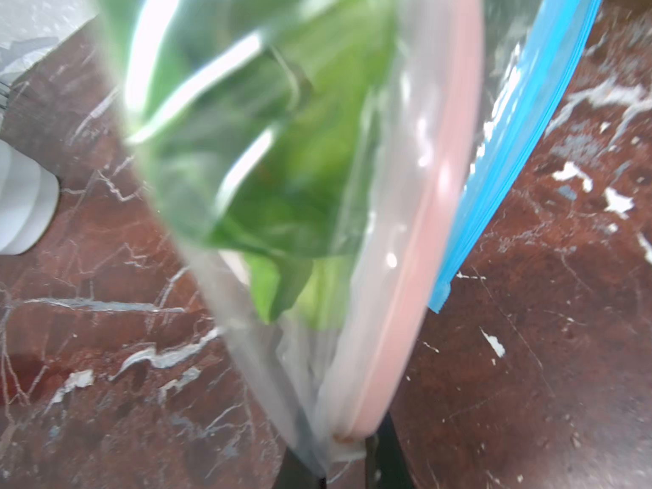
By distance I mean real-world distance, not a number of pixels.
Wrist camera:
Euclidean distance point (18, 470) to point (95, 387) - 0.09 m.
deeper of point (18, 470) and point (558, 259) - Point (18, 470).
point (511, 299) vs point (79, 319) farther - Point (79, 319).
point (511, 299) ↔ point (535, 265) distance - 0.02 m.
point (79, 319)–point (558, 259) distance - 0.35 m.
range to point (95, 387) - 0.23 m.
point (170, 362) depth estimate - 0.21 m.
